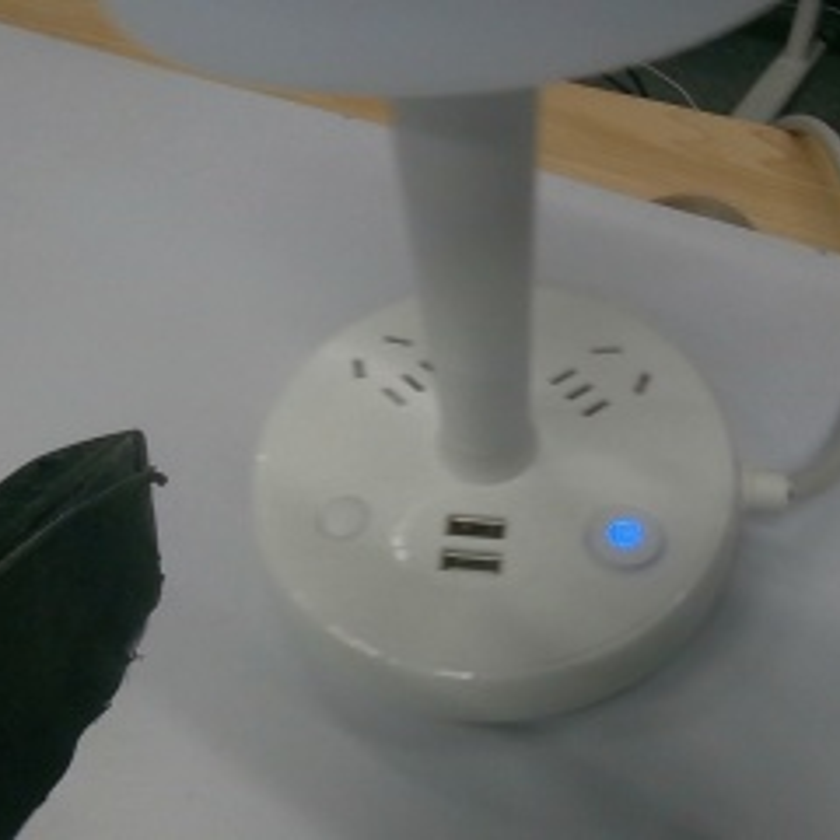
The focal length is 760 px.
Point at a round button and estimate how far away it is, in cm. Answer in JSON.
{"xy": [624, 533], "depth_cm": 16.5}
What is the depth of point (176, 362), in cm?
25.0
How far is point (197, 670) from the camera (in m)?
0.185
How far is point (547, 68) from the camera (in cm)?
6.9
